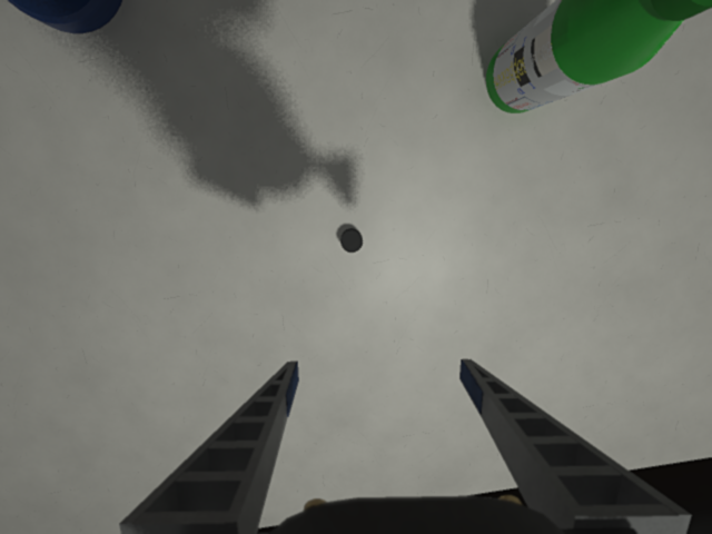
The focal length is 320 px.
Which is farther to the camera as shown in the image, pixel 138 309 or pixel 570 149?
pixel 138 309

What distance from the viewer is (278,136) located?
10.87 inches

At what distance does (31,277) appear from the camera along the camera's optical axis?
303 millimetres

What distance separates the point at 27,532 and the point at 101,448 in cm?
16.4

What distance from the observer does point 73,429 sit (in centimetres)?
34.9

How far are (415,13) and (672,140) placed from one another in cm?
25.1

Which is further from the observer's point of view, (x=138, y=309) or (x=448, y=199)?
(x=138, y=309)

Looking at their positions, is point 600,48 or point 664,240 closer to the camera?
point 600,48

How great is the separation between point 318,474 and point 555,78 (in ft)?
1.410

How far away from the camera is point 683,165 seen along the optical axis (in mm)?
292

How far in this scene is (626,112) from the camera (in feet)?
0.914

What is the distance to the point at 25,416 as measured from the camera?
343mm

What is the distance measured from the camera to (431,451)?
36.9cm

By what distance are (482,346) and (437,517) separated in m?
0.311

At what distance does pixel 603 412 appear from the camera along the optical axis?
36.1 centimetres

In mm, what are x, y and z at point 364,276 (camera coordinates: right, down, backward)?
(8, 9, -312)

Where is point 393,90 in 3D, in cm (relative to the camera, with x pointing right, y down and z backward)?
(3.1, -14.7, -26.9)
